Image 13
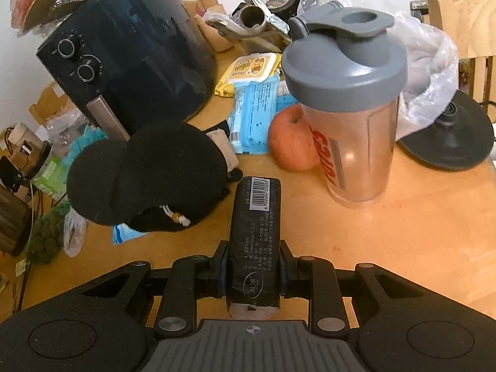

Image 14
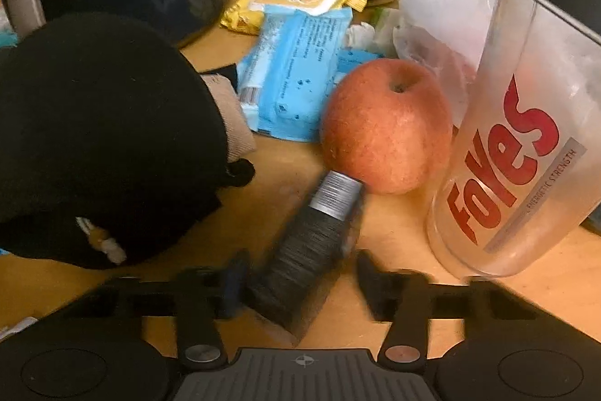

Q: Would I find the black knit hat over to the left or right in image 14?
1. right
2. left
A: 2.
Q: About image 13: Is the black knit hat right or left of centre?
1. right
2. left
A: 2.
